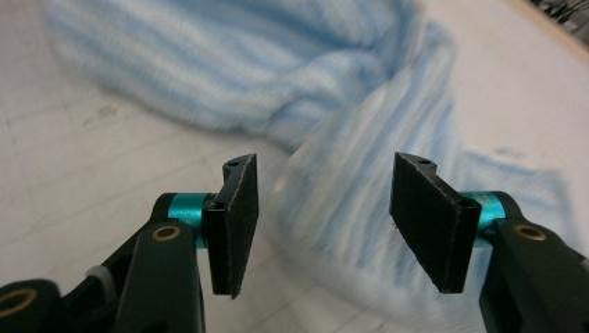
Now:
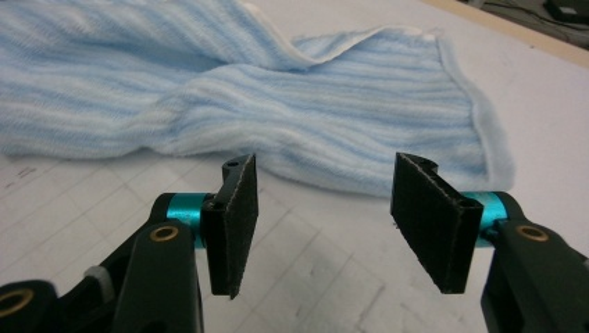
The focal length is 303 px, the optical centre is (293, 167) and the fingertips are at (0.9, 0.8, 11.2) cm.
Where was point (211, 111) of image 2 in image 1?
[315, 110]
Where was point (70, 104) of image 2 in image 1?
[182, 57]
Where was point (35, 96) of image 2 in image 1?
[150, 35]
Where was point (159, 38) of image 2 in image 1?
[291, 8]
